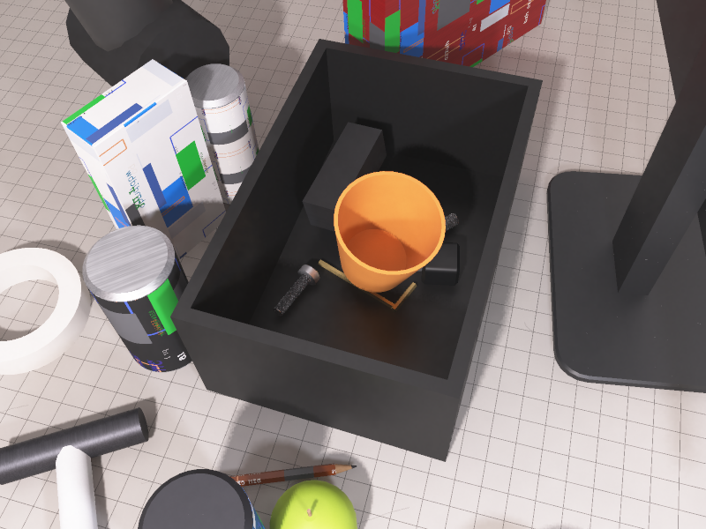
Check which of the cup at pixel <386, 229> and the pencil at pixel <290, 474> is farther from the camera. cup
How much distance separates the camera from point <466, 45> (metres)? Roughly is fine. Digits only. 0.75
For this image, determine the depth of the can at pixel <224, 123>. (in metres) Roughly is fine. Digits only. 0.59
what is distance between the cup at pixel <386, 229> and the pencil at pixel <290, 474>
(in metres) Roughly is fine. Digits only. 0.22
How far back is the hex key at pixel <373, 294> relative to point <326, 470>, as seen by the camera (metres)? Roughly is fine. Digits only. 0.09
